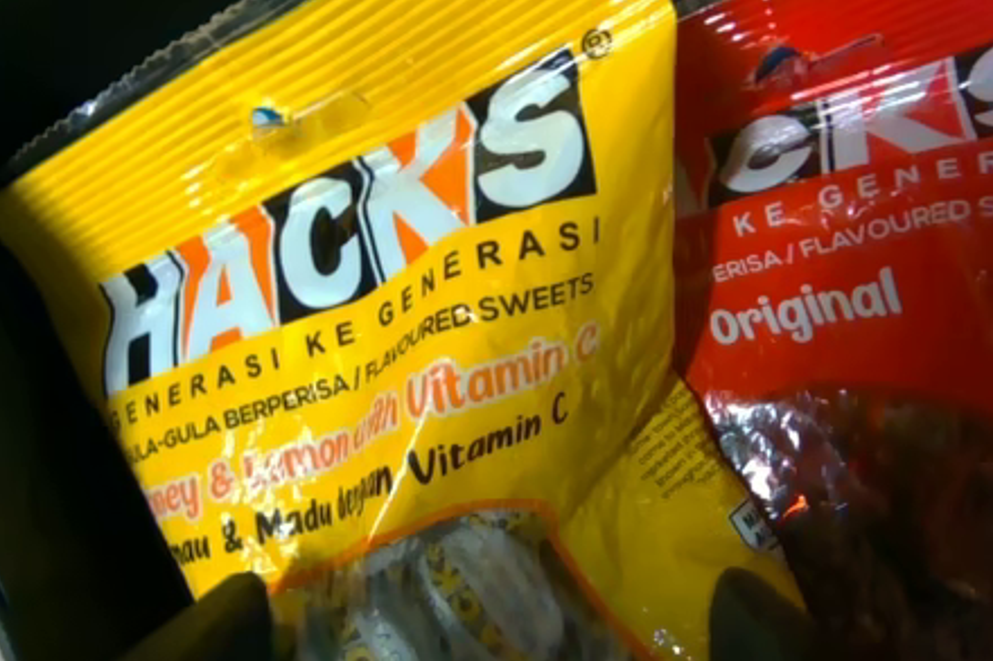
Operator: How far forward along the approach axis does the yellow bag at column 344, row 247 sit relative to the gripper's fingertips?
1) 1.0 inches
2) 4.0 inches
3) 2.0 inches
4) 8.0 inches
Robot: 1
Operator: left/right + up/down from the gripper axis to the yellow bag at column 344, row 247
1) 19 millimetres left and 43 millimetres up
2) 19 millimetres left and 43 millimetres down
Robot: 1
